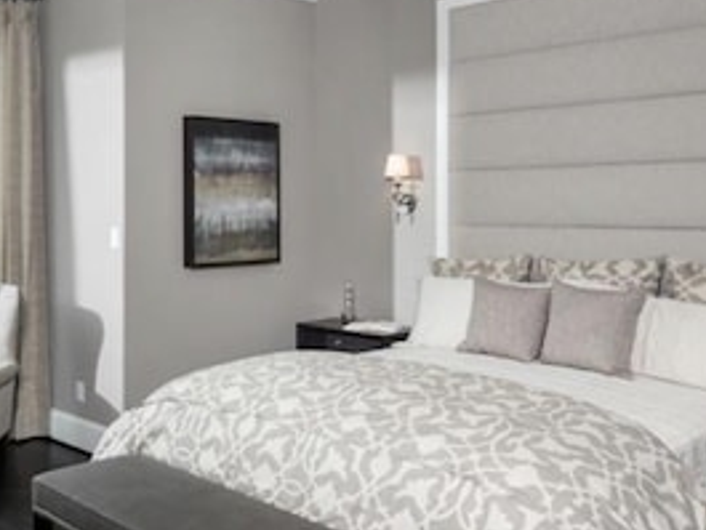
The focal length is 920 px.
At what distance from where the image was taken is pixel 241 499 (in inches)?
114

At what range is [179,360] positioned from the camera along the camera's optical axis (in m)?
5.22

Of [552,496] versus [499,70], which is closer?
[552,496]

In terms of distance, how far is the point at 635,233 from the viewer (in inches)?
186

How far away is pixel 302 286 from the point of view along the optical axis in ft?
19.5

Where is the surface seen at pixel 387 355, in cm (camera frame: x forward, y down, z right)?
(421, 41, 14)

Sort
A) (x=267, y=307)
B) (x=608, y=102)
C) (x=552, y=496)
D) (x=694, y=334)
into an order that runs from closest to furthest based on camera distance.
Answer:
(x=552, y=496) < (x=694, y=334) < (x=608, y=102) < (x=267, y=307)

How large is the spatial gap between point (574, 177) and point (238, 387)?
7.63ft

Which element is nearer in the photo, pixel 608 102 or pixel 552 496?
pixel 552 496

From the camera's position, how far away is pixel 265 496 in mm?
2979

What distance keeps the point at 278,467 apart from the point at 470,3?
10.5 ft

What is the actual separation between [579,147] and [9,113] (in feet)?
10.5

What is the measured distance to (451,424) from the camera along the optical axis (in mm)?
2853

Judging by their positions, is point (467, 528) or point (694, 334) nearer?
point (467, 528)

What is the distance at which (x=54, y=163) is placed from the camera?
535 centimetres

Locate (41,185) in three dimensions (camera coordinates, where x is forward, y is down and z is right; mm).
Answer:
(5313, -485, -1877)

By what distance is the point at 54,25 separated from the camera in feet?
17.5

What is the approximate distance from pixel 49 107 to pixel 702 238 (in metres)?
3.59

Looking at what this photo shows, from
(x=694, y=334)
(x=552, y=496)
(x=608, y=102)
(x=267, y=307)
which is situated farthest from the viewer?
(x=267, y=307)

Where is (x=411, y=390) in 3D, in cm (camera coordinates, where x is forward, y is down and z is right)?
(321, 43, 19)

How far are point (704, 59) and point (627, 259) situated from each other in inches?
37.4

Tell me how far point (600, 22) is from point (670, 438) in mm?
2399

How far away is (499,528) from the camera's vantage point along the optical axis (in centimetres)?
246
